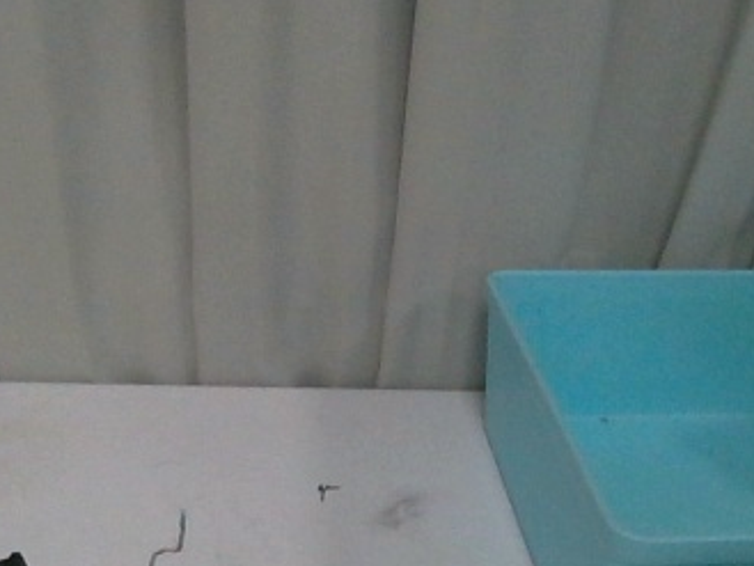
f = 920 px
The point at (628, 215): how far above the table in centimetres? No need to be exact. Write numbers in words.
Thirteen centimetres.

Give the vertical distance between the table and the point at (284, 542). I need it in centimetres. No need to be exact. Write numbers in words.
Zero centimetres.

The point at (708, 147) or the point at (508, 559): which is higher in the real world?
The point at (708, 147).

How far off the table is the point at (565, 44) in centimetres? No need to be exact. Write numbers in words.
Twenty-three centimetres.

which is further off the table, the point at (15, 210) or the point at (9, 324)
The point at (15, 210).

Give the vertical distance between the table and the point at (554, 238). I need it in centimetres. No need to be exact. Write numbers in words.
Twelve centimetres.

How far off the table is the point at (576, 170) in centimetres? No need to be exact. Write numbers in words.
Sixteen centimetres.

